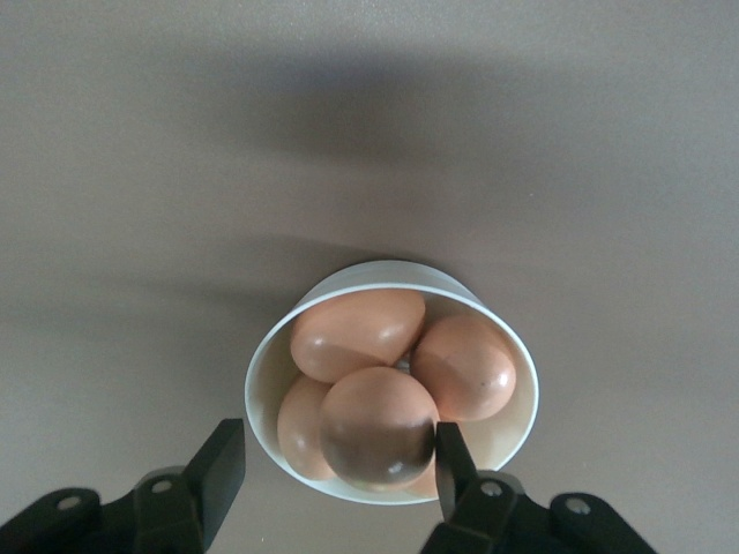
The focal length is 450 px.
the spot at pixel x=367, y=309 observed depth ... 169 millimetres
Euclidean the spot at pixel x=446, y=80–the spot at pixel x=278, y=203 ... 82 millimetres
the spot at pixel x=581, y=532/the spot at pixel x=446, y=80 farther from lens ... the spot at pixel x=446, y=80
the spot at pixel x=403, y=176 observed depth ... 183 millimetres
